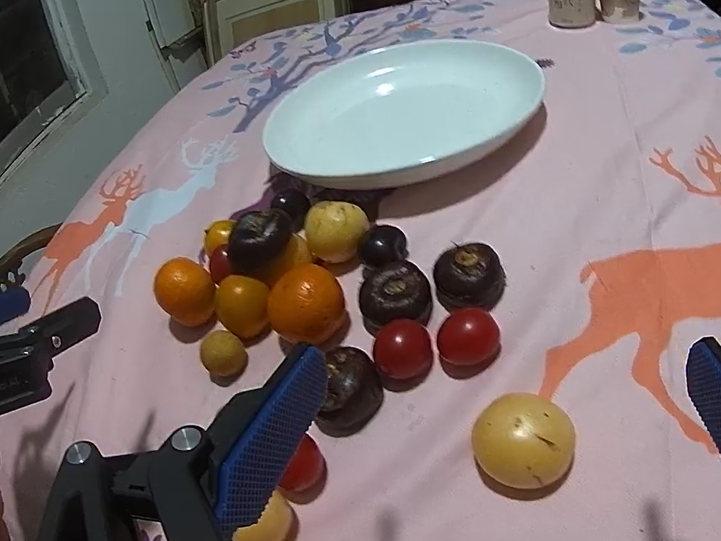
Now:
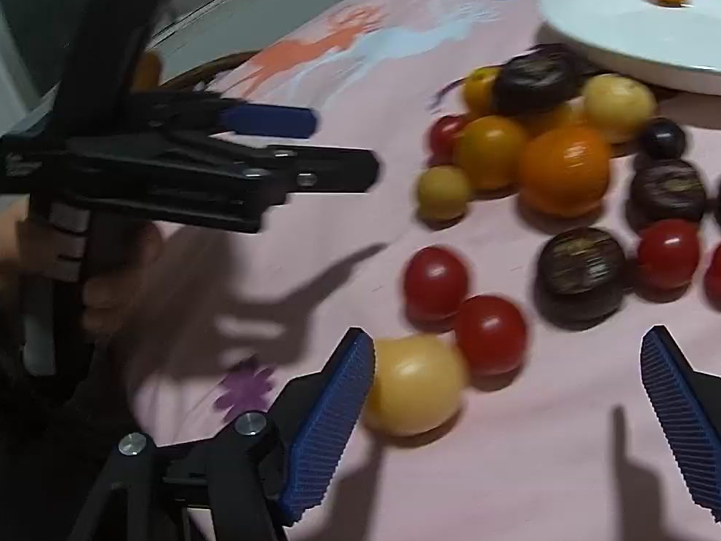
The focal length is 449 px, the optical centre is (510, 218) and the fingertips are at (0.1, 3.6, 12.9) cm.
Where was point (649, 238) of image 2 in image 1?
[380, 343]
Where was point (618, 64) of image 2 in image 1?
[335, 183]
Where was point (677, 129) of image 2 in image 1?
[392, 230]
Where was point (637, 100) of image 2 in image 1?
[350, 220]
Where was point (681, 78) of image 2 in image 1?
[391, 179]
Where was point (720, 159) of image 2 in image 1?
[437, 242]
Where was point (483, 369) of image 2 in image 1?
[294, 488]
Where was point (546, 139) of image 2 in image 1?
[282, 284]
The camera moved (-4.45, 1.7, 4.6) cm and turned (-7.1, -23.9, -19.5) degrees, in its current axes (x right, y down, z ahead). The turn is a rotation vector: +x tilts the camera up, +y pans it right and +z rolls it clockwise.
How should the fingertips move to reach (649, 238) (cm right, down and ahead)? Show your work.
In image 1: (380, 343)
Lens distortion: too large to triangulate
Depth by eye ≈ 17.7 cm
Right of the camera ≈ 5.7 cm
Down from the camera ≈ 0.8 cm
From the fingertips = (right, down, depth) - fingertips = (5.7, 0.8, 17.7) - (0.1, 3.6, 12.9) = (5.6, -2.8, 4.8) cm
Between the fingers? no
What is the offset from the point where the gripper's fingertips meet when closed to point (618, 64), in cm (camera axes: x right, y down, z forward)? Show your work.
In image 1: (335, 183)
Lens distortion: too large to triangulate
Depth by eye ≈ 27.0 cm
Right of the camera ≈ 6.9 cm
Down from the camera ≈ -9.8 cm
From the fingertips = (right, down, depth) - fingertips = (6.9, -9.8, 27.0) - (0.1, 3.6, 12.9) = (6.8, -13.4, 14.1) cm
Between the fingers? no
